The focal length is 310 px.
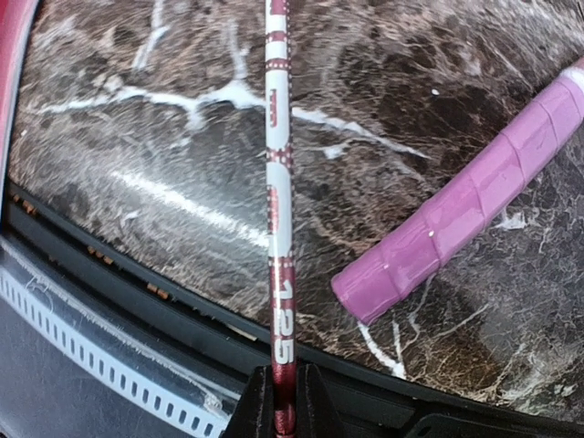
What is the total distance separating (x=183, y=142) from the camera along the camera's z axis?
160 millimetres

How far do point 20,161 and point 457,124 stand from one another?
30.3 cm

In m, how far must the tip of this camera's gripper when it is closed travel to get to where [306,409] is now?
0.028

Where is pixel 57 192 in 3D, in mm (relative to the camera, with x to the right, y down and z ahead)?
(-162, -20, 183)

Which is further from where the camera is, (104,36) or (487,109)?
(104,36)

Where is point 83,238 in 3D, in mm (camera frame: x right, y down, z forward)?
(-138, 13, 185)

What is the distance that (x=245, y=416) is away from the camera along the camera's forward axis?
0.064m

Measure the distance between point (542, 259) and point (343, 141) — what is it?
0.438 ft

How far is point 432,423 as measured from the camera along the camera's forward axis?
0.162m

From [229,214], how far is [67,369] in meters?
0.222

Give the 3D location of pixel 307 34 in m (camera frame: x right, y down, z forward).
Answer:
(0.012, -0.093, 0.138)

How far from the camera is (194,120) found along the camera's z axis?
15.7 centimetres

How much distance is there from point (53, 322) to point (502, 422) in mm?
363

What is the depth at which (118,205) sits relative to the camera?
175mm

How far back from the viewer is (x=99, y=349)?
7.81 inches

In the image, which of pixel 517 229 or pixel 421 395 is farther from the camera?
pixel 421 395

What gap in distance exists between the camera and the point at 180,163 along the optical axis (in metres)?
0.162

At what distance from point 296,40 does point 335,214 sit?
0.091m

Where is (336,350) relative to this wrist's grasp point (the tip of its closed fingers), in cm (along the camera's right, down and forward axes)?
(3.0, 2.3, 7.2)

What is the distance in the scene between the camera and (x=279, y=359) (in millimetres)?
78

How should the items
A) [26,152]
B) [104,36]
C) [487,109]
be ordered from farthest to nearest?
[26,152]
[104,36]
[487,109]

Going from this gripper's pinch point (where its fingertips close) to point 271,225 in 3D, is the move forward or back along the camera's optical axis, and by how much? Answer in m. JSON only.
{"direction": "back", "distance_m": 0.019}

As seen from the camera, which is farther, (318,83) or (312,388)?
(318,83)

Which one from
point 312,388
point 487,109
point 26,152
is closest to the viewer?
point 312,388

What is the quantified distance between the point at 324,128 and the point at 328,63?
33 millimetres

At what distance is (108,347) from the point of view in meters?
0.196

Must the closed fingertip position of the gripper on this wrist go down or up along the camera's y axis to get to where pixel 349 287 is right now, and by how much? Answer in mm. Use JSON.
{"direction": "up", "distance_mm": 22}
